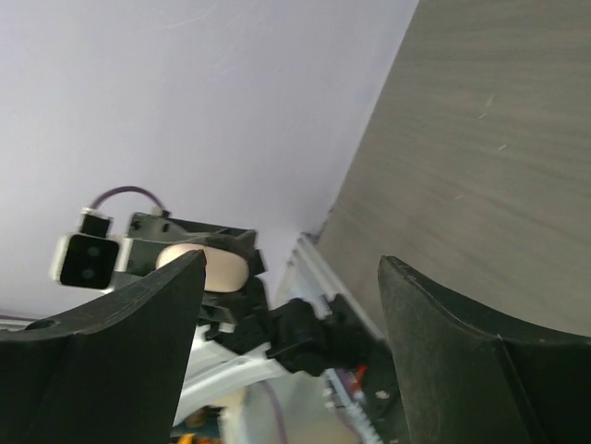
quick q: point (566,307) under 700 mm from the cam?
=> yes
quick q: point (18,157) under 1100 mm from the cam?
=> yes
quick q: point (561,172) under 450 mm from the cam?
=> yes
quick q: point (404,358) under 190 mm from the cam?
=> yes
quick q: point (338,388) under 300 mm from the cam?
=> no
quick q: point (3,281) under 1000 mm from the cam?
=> yes
